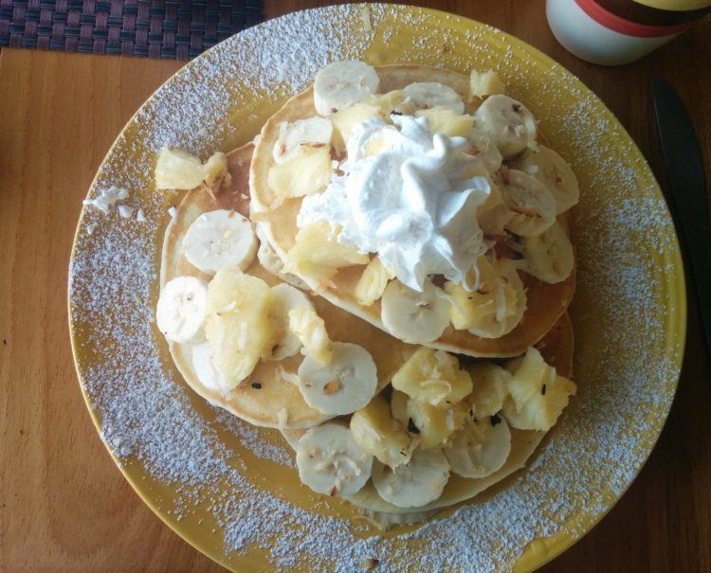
Tip to tip, the pineapple chunk at 238,322 measures about 5.2 cm.
The z-distance from the camera to the top pancake at 349,276 is 40.5 cm.
From the image, the width of the banana slice at 489,300 is estimated at 3.5 cm.
A grasp on the whipped cream dollop at 407,201 requires a jaw opening of about 6.7 cm.
The top pancake at 349,276 is roughly 16.1 cm across.
The pancake stack at 365,324 measures 18.9 cm across.
